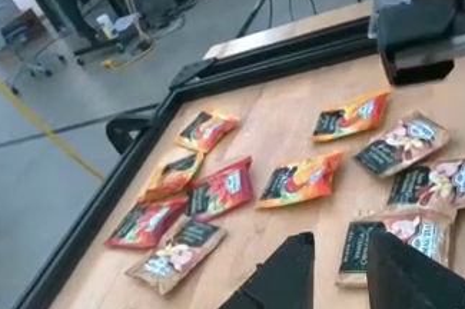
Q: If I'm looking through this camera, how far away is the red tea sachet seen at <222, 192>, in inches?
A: Roughly 17.5 inches.
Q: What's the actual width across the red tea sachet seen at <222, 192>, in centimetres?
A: Roughly 7.1 centimetres.
